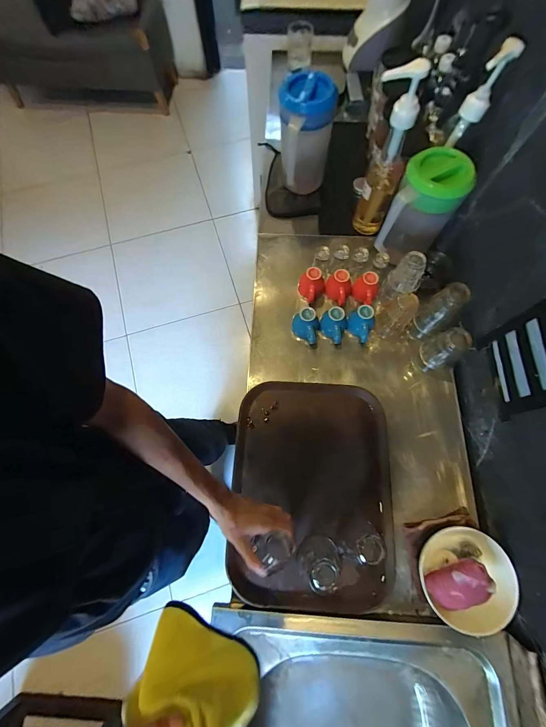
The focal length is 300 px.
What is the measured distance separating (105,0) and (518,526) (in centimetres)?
273.0

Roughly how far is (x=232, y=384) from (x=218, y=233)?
99.7 centimetres

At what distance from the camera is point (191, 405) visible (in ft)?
4.998

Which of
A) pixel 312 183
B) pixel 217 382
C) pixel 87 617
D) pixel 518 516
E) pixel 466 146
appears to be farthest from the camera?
pixel 217 382

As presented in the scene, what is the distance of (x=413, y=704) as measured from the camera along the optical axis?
0.571m

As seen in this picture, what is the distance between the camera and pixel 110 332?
5.142ft

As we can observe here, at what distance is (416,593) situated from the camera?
544mm

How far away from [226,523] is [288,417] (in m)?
0.246

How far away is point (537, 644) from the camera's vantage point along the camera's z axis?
1.455 feet

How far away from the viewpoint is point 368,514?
0.580 metres

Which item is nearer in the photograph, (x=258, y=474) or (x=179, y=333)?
(x=258, y=474)

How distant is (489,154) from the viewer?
0.586 m

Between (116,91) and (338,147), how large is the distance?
187.7cm

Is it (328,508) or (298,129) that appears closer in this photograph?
(328,508)

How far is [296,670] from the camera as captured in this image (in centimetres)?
60.8

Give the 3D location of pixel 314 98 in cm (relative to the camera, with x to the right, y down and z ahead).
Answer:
(8.9, -57.1, 65.4)

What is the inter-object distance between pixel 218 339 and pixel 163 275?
62.6cm

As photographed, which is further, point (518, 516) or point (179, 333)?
point (179, 333)

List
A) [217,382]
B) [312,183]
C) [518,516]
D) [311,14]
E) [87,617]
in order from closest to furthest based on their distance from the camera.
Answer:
1. [87,617]
2. [518,516]
3. [312,183]
4. [311,14]
5. [217,382]

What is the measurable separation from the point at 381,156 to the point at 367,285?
27.0cm

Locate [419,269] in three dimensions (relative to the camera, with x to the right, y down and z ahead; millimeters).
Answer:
(301, -194, 626)

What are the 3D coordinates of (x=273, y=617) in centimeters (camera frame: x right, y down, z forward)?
(0.1, 43.5, 51.9)

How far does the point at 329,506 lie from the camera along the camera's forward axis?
0.598m
